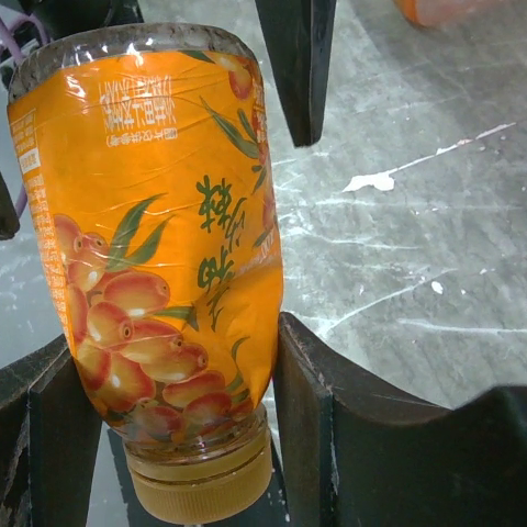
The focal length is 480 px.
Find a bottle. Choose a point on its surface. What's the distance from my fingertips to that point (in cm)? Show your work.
Where the fingertips would meet: pixel (194, 321), depth ~ 14.9 cm
Bottle: pixel (137, 109), depth ~ 9.1 cm
Forward = object depth - fingertip depth = 9.1 - 14.9 = -5.8 cm
Right of the fingertips ~ -0.9 cm
Down from the fingertips ~ -4.8 cm
Straight-line distance = sqrt(forward**2 + right**2 + down**2) = sqrt((-5.8)**2 + (-0.9)**2 + (-4.8)**2) = 7.6 cm
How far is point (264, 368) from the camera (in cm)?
11.9
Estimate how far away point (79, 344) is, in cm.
10.4
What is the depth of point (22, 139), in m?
0.103
